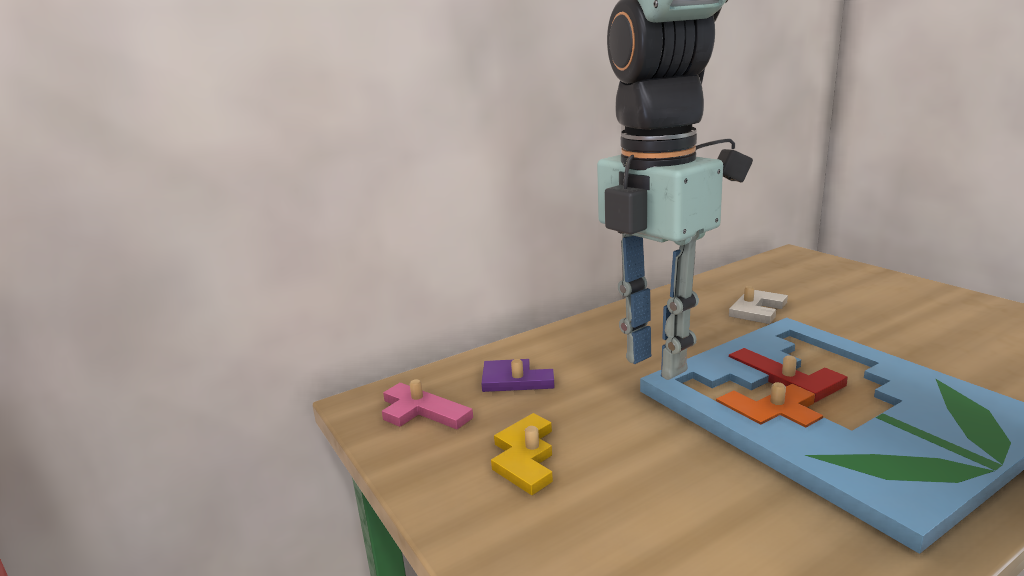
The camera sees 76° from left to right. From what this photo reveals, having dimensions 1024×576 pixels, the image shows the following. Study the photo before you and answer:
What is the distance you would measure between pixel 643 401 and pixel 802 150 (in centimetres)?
71.0

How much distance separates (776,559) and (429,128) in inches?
22.63

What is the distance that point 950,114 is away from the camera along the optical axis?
103.0 centimetres

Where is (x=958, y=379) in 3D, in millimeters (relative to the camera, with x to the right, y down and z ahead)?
(459, 94, 672)

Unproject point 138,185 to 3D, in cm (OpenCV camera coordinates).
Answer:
(-36.5, -10.0, 63.8)

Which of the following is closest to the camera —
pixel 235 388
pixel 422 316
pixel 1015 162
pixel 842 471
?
pixel 842 471

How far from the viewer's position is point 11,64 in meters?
0.562

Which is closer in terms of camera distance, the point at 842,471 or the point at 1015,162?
the point at 842,471

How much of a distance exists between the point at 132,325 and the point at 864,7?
118.8 cm

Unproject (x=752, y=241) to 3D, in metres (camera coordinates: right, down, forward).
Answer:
(0.432, -0.084, 1.174)

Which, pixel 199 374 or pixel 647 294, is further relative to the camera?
pixel 199 374

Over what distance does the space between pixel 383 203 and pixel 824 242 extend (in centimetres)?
90.7

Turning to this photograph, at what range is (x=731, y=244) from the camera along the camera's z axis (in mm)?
1145

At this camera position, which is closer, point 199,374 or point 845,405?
point 845,405

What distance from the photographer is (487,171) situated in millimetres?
842

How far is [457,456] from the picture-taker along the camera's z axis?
63.8 cm

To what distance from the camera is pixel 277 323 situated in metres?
0.750

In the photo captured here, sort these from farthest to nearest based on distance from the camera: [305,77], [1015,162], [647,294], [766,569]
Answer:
[1015,162], [305,77], [647,294], [766,569]

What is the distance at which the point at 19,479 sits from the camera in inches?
25.70

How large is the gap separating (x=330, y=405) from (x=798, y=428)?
0.493 m

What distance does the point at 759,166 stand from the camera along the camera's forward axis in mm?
1127

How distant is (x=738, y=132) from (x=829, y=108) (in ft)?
0.798

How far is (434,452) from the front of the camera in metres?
0.646
